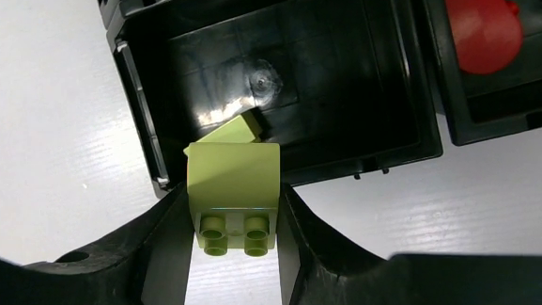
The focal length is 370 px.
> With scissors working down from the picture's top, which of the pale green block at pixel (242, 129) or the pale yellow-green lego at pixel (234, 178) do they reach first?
The pale green block
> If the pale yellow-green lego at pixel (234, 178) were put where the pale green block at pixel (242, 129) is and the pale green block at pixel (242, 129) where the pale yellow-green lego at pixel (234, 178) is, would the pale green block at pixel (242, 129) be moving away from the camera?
No
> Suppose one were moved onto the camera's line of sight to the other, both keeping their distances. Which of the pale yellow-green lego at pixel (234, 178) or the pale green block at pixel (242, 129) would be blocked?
The pale green block
